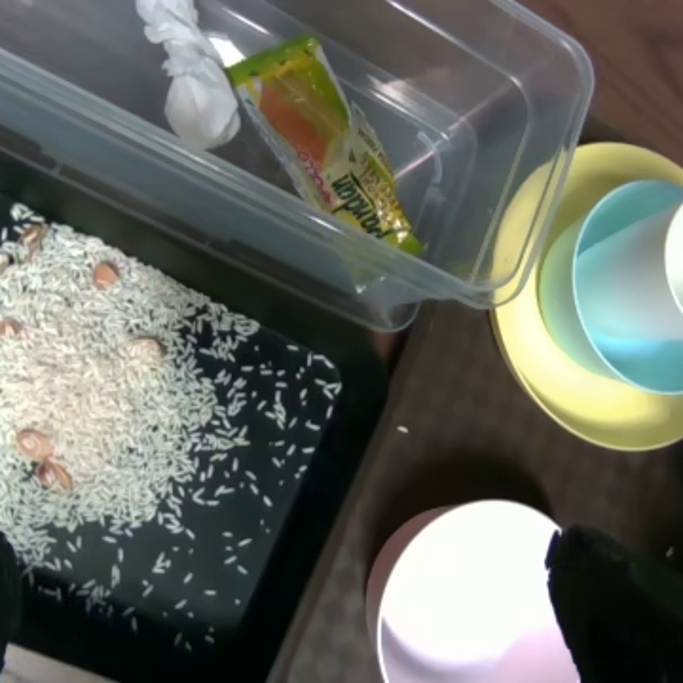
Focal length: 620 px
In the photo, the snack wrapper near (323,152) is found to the right of the gripper.
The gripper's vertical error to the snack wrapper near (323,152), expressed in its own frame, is 18 millimetres up.
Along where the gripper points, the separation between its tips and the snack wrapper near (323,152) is 271 millimetres.
